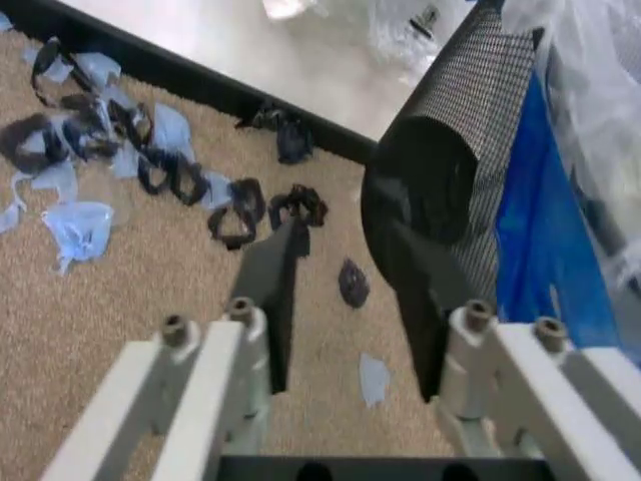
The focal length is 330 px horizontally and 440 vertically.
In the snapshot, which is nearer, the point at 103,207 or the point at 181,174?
the point at 103,207

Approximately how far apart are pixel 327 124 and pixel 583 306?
0.469 metres

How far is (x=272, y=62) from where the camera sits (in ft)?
1.544

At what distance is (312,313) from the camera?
47.9 centimetres

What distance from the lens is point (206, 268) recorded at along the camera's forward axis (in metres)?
0.418

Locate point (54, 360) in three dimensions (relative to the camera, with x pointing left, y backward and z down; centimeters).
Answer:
(24.9, -30.7, 8.4)

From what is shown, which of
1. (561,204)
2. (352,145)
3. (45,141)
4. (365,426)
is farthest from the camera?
(352,145)

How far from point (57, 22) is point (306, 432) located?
481 mm

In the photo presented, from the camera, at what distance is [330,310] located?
0.497 metres

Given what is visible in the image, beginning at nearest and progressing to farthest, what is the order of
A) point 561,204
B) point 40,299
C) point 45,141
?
point 561,204 < point 40,299 < point 45,141

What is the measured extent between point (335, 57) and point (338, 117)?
97 mm

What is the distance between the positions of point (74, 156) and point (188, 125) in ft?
0.456

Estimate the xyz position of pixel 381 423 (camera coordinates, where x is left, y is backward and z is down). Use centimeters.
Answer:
(-9.3, -47.7, 19.9)

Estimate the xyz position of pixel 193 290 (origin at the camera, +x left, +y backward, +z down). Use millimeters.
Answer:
(152, -400, 44)

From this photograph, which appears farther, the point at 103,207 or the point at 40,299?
the point at 103,207

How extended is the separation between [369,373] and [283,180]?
0.869 feet

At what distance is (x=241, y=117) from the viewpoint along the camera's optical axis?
20.55 inches

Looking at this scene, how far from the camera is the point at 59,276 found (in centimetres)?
33.1

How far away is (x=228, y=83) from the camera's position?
0.479 m

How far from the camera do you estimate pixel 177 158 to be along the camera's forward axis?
1.417 ft

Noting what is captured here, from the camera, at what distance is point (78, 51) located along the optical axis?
1.341ft

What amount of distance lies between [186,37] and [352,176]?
330 mm

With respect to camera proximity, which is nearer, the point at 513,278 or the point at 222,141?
the point at 513,278
